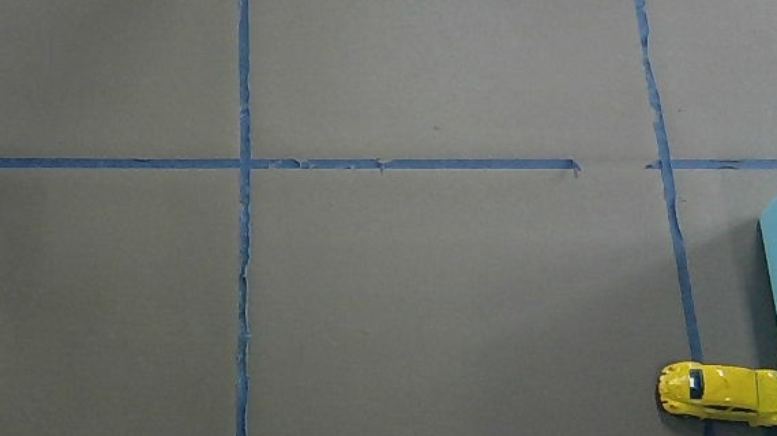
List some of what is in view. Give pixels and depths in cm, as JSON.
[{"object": "yellow beetle toy car", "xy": [699, 390], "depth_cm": 79.1}]
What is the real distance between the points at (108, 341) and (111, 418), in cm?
6.9
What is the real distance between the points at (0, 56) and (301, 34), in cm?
29.7
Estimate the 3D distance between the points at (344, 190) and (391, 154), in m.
0.06
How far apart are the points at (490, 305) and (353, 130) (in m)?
0.21
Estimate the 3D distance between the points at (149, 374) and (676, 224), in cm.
50.2
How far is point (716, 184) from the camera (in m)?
0.89
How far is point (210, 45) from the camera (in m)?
0.94
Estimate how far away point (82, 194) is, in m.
0.89
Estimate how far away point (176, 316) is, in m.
0.85
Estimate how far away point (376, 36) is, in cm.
94.6
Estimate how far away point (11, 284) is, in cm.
85.5
